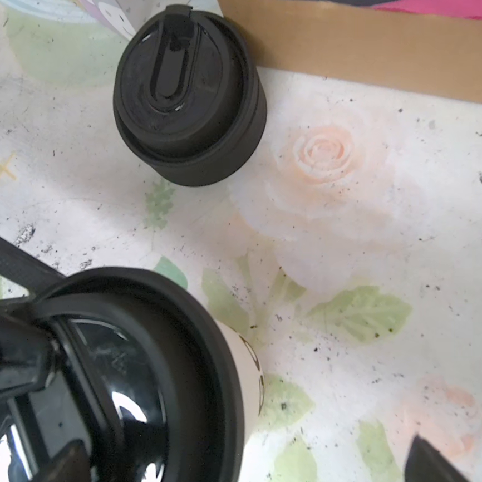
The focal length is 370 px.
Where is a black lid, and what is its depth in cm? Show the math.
Location: (189, 98)
Opposite edges: (139, 156), (242, 39)
Size in the image = √((242 − 139)² + (156 − 39)²) = 156 px
Real size ≈ 8.6 cm
Distance = focal length × real size ÷ size in the image = 370 × 8.6 ÷ 156 = 20.4 cm
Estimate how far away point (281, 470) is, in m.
0.20
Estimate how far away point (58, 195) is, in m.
0.27
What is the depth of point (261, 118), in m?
0.23
